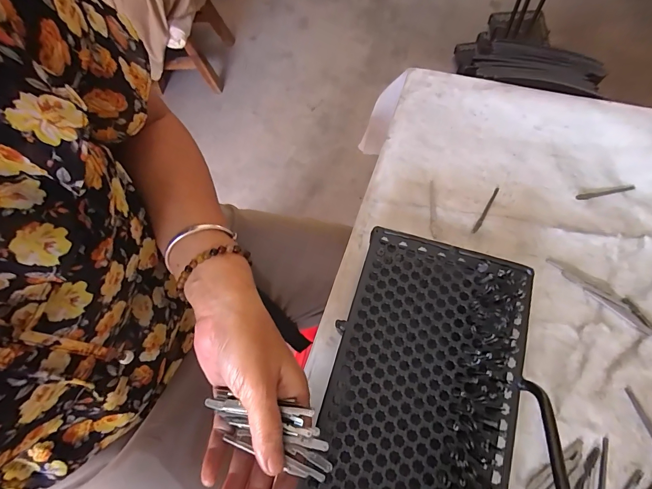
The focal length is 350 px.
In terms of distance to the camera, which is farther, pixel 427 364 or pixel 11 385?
pixel 427 364

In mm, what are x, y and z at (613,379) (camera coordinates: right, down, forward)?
(269, 126, 325)

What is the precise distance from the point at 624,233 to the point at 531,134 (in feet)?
0.495

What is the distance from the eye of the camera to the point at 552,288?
0.359 meters

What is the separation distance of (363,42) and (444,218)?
3.936ft

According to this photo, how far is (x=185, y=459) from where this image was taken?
363mm

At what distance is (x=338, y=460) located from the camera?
261 millimetres

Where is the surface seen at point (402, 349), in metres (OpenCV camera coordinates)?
(0.063, 0.086, 0.285)

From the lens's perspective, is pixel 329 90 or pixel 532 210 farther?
pixel 329 90

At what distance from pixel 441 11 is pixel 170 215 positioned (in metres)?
1.468

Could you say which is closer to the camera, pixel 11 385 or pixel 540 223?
pixel 11 385

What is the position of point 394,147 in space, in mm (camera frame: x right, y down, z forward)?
(85, -120, 428)

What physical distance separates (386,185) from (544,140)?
202mm

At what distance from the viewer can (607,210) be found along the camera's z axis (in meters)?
0.383

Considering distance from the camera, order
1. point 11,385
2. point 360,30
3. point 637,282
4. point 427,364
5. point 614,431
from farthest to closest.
point 360,30 → point 637,282 → point 614,431 → point 427,364 → point 11,385

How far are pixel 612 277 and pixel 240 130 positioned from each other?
119.5 centimetres

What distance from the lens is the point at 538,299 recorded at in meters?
0.356

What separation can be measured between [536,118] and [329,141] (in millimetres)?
834

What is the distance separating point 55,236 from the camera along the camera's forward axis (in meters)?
0.197

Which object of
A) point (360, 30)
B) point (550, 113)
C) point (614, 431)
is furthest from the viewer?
point (360, 30)

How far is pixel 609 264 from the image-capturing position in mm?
364

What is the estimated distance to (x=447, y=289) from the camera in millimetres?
299

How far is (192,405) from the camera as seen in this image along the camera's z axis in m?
0.387
